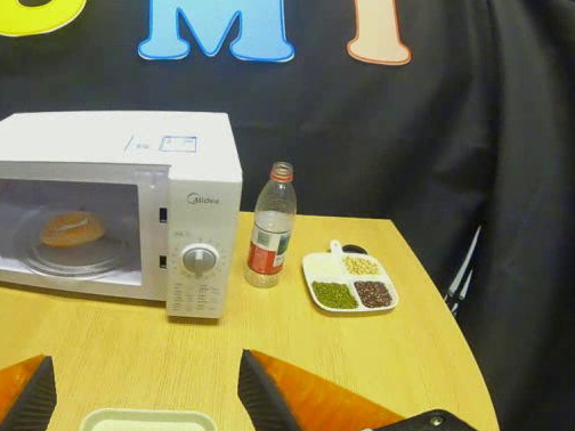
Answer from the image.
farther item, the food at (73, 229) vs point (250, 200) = Point (250, 200).
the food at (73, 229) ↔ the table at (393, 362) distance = 21.7 inches.
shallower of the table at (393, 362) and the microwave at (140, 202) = The microwave.
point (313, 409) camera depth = 4.1 inches.
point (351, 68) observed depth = 30.0 inches.
